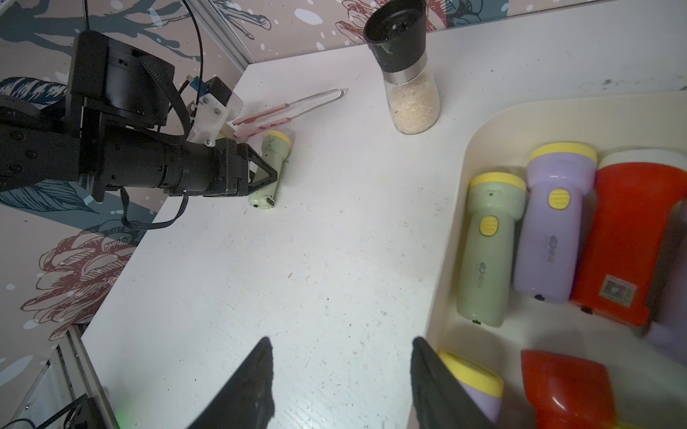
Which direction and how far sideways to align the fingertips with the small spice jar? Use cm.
5.0 centimeters to the right
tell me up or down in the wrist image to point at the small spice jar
up
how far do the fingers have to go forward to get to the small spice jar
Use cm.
22.6 centimeters
